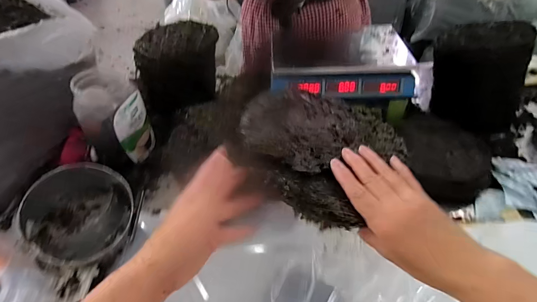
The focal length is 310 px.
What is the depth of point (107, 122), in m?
0.651
